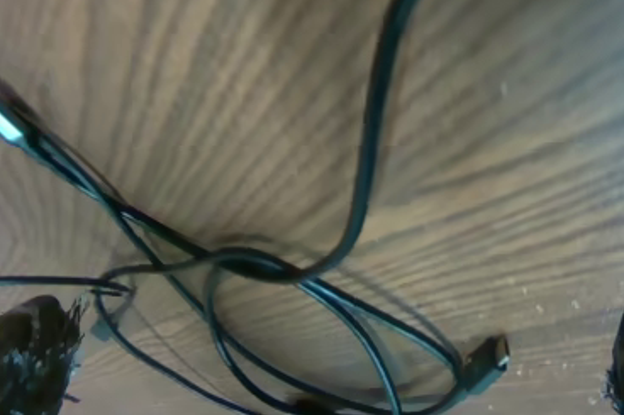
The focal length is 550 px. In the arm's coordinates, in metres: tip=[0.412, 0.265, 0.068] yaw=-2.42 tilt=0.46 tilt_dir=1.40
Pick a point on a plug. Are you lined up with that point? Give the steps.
Plug: at (484, 366)
Where the gripper would land: (451, 89)
Error right in the picture ≈ 0.030 m
Error up in the picture ≈ -0.122 m
Picture right, in the arm's axes = (cos(yaw), sin(yaw)) = (cos(-2.42), sin(-2.42)) = (-0.751, -0.661)
Picture up, in the arm's axes = (-sin(yaw), cos(yaw)) = (0.661, -0.751)
Move = error right × picture right + error up × picture up = 0.030 × (-0.751, -0.661) + (-0.122) × (0.661, -0.751) = (-0.103, 0.072) m
Target = tip + move = (0.412, 0.265) + (-0.103, 0.072) = (0.309, 0.337) m
Length of the move = √((-0.103)² + 0.072²) = 0.126 m
Lined up (within 0.02 m)? 0.126 ≥ 0.02, so no
